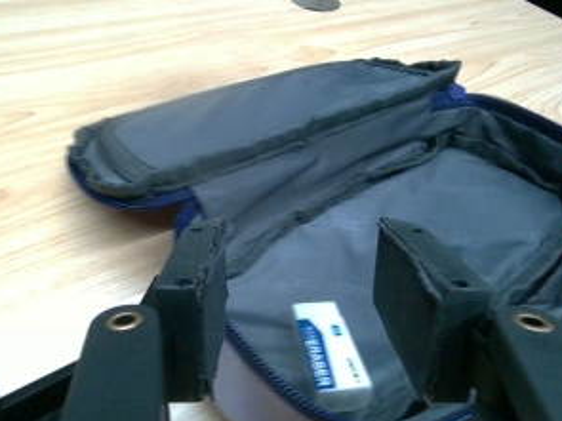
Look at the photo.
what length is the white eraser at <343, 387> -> 3.6 centimetres
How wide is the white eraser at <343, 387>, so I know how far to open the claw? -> 1.7 centimetres
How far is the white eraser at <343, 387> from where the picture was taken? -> 13.1 centimetres
